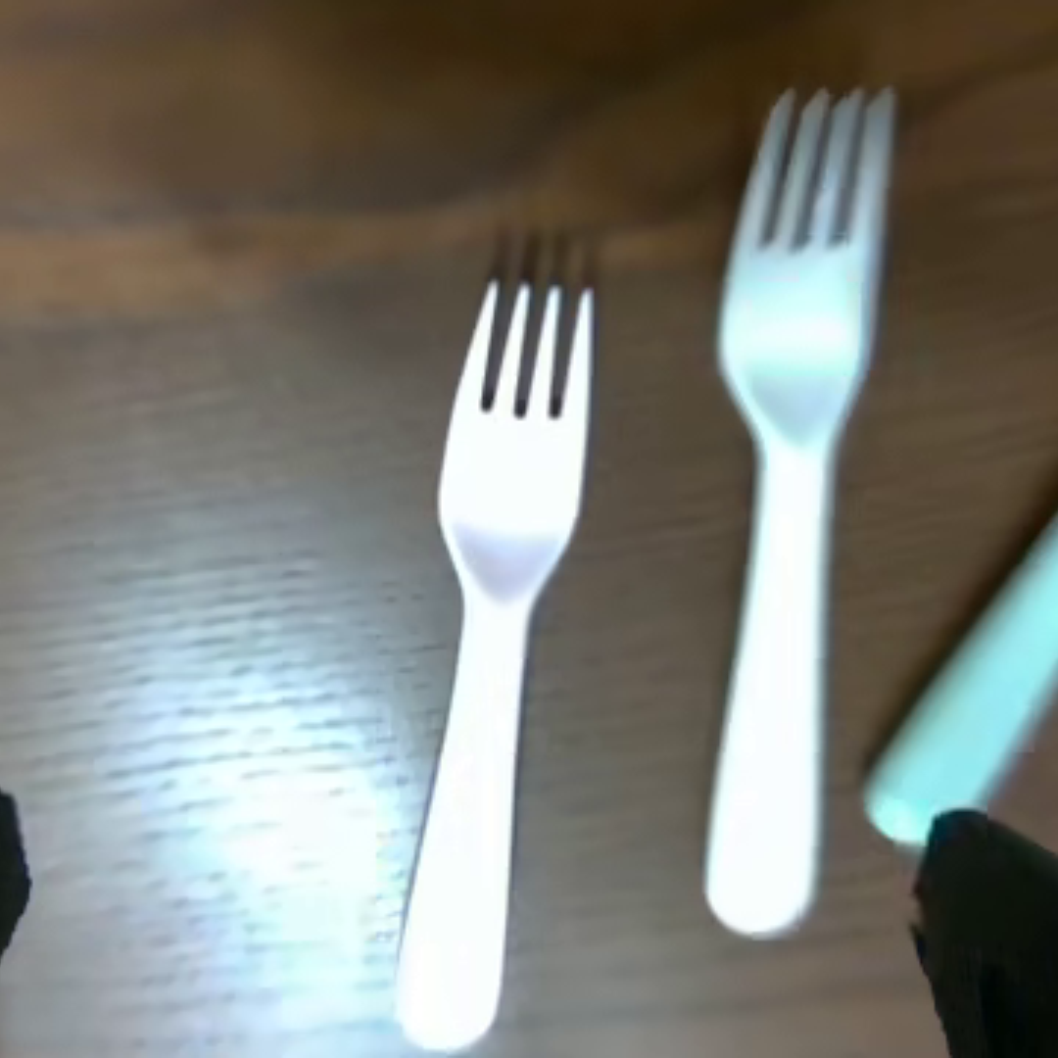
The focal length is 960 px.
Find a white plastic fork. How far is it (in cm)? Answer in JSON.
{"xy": [806, 245], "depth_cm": 16.5}
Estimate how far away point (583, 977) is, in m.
0.208
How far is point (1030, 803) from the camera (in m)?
0.198
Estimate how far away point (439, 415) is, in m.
0.174
